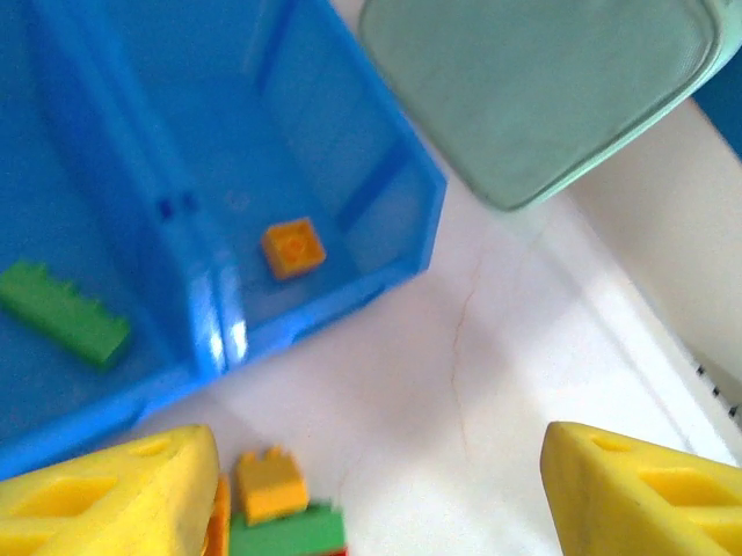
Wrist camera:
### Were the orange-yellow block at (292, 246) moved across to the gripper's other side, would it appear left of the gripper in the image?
no

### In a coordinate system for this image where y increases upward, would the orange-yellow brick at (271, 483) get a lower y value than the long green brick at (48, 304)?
yes

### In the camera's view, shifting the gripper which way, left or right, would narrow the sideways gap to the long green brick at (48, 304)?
left

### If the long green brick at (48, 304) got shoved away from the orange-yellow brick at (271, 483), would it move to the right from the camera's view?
no

